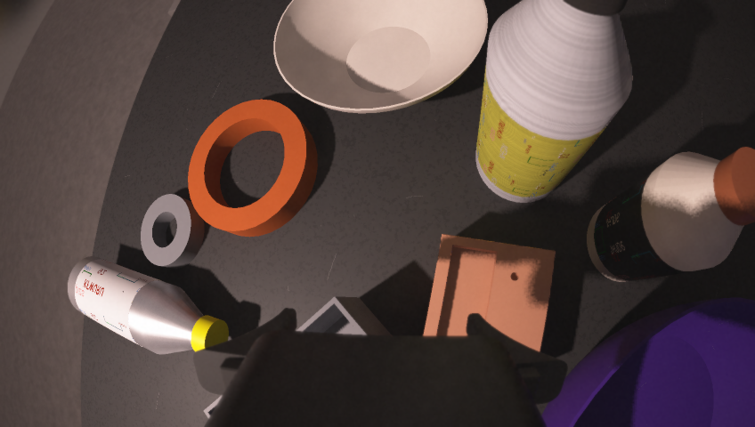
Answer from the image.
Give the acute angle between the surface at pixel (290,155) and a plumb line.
about 90 deg
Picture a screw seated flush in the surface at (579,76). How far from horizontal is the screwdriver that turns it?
about 31 deg
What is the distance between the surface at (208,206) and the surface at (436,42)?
about 23 cm
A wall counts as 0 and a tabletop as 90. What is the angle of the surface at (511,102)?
about 0 deg
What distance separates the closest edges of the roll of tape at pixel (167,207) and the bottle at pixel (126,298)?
about 1 cm
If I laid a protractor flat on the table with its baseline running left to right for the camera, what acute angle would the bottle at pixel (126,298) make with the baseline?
about 10 deg
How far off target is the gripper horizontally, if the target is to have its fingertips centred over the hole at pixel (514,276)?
about 7 cm
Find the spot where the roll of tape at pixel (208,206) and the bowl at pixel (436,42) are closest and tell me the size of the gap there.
about 2 cm
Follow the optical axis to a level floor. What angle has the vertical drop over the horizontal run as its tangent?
about 72 deg
